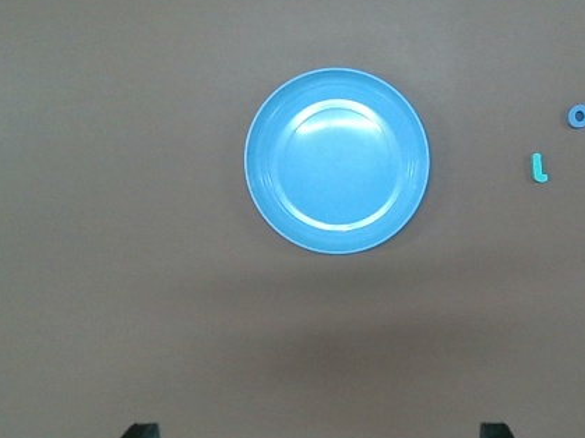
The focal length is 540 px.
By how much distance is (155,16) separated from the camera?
0.61 meters

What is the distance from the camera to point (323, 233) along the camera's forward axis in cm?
60.3

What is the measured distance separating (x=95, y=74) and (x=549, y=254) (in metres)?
0.54

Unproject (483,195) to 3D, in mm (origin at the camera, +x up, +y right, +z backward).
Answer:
(26, 213, -583)

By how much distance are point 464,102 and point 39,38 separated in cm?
46.9

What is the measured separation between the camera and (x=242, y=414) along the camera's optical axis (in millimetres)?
651

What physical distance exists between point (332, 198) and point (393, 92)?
132 millimetres

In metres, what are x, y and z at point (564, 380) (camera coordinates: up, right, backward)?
(-0.189, 0.318, -0.595)

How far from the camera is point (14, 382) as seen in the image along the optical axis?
0.68 meters

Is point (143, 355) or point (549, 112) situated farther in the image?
point (143, 355)

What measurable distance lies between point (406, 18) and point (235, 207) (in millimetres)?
278

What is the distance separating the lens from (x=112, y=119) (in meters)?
0.63

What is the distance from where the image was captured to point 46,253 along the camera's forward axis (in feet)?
2.16

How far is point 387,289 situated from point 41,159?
0.42m

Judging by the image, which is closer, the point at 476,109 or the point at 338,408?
the point at 476,109

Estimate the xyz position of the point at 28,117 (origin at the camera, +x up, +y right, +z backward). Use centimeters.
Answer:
(11.2, -29.1, -64.0)

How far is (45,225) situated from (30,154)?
0.08 m

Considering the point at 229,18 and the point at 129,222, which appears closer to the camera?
the point at 229,18

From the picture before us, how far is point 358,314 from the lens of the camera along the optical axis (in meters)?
0.62

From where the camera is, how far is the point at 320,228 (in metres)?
0.60

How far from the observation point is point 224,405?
65.3 cm
